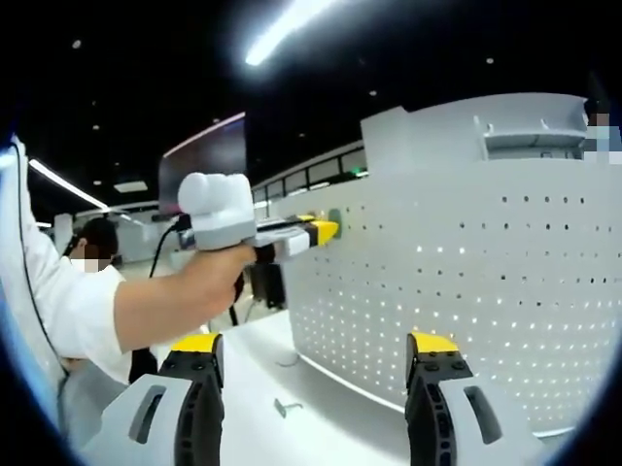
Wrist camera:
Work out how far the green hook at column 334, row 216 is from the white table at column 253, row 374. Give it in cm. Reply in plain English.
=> From the green hook at column 334, row 216 to the white table at column 253, row 374 it is 38.3 cm.
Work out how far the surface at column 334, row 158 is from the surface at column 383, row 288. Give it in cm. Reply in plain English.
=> From the surface at column 334, row 158 to the surface at column 383, row 288 it is 430.9 cm.
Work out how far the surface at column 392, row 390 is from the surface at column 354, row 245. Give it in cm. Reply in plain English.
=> From the surface at column 392, row 390 to the surface at column 354, row 245 it is 25.1 cm.
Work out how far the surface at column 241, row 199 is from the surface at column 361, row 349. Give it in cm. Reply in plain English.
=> From the surface at column 241, row 199 to the surface at column 361, row 349 it is 28.6 cm.
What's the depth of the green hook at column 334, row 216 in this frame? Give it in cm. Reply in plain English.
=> The camera is separated from the green hook at column 334, row 216 by 30.6 cm.
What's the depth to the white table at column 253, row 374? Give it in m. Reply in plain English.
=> The distance from the camera to the white table at column 253, row 374 is 0.375 m.
